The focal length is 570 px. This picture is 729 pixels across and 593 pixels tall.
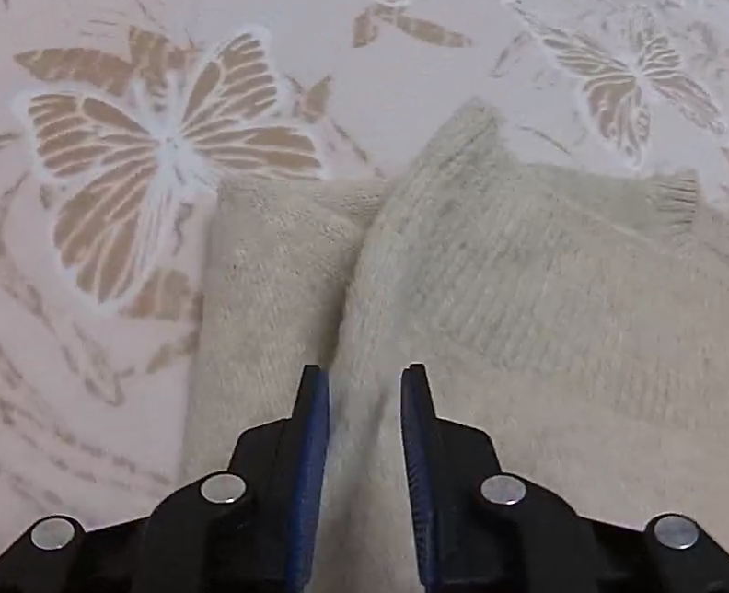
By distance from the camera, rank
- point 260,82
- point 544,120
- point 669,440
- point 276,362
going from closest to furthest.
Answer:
1. point 276,362
2. point 669,440
3. point 260,82
4. point 544,120

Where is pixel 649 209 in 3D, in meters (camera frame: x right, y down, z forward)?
(0.129, -0.037, 0.232)

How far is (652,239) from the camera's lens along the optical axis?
22.6cm

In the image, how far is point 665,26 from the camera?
34.0cm

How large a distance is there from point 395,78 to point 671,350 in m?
0.172

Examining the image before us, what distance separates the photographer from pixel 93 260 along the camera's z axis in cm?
18.3

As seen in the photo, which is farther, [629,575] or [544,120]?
[544,120]

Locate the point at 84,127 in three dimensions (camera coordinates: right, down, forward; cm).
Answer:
(-11.3, -6.5, 20.0)

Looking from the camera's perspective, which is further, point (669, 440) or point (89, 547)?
point (669, 440)

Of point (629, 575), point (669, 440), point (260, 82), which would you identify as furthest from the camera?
point (260, 82)

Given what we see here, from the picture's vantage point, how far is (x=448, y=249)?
0.188m

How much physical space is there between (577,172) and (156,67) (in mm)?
190

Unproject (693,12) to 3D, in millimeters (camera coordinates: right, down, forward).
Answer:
(273, -225, 365)

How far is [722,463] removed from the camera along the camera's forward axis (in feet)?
0.627

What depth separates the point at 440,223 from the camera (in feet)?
0.616

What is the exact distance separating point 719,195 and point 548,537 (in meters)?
0.288

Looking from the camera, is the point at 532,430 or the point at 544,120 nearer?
the point at 532,430

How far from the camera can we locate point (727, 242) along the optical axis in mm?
249

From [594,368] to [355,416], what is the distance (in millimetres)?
90

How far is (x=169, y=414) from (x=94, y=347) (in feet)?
0.111

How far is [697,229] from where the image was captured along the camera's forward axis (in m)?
0.244

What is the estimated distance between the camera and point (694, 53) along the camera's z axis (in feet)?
1.098

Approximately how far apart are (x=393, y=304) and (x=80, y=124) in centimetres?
14.4
